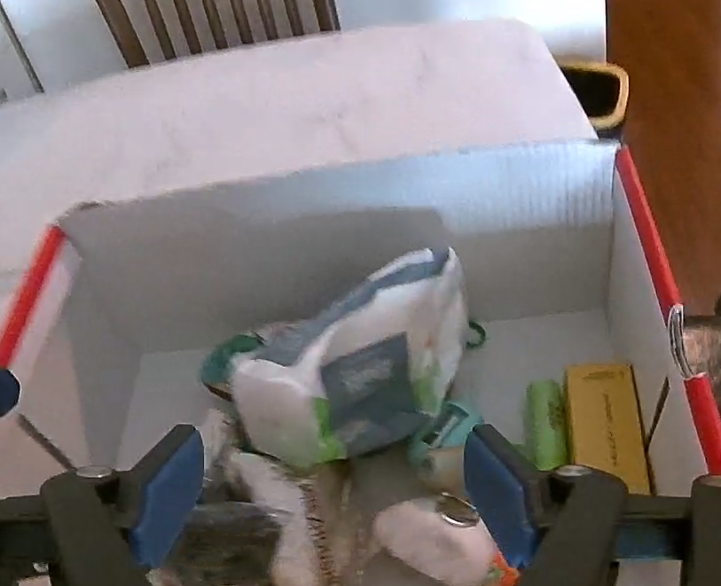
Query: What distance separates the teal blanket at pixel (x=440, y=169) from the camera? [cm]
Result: can't see any teal blanket
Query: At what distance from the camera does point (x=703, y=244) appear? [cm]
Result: 132.9 centimeters
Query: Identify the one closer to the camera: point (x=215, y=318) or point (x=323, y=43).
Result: point (x=215, y=318)
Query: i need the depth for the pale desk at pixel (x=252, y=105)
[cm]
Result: 55.7 centimeters
